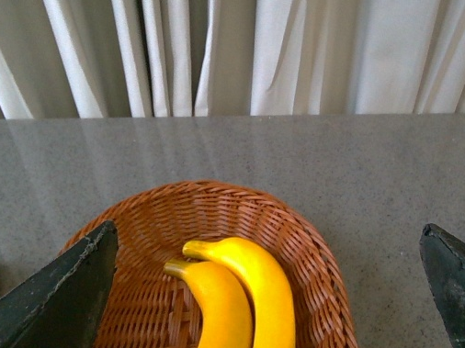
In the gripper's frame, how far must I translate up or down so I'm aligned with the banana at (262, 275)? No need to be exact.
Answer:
Down: 0.17 m
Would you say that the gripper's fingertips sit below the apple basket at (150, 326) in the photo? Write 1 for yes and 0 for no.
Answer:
0
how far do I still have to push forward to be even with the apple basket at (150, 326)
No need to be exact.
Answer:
Roughly 0.12 m
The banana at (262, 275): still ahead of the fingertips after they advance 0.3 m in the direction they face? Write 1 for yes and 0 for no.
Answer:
0
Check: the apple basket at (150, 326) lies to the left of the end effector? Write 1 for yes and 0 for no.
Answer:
1
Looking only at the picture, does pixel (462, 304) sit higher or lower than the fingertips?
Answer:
Lower
